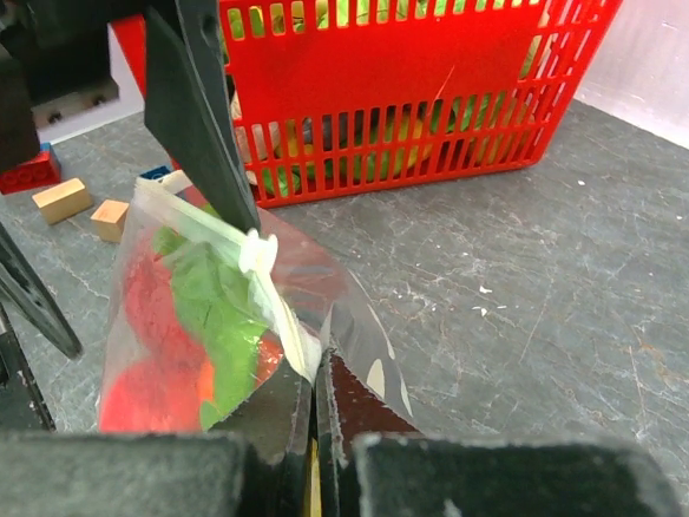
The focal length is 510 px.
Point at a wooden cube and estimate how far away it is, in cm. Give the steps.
Location: (60, 201)
Edge pixels: (40, 210), (86, 191)
Size in the image = sqrt((86 - 40)**2 + (210 - 191)**2) = 50 px
Actual size ~ 4.8 cm
Depth = focal length * actual size / size in the image = 510 * 4.8 / 50 = 49.0 cm
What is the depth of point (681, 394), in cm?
37.8
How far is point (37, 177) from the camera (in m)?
0.569
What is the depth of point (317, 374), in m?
0.110
